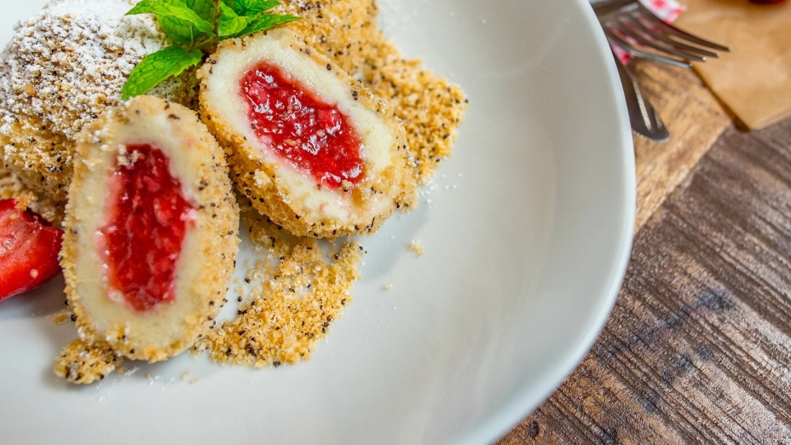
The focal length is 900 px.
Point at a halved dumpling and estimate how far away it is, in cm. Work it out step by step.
Pixel: (148, 229)
Edge pixels: (144, 358), (153, 99)
Size in pixels = √((153 − 144)² + (358 − 99)²) = 259 px
Actual size ≈ 6.4 cm
Distance from the camera = focal length × actual size ÷ size in pixels = 900 × 6.4 ÷ 259 = 22.2 cm
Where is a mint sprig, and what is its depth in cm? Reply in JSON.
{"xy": [200, 19], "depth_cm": 24.6}
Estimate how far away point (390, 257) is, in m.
0.240
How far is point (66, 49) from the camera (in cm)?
23.6
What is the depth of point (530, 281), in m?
0.223
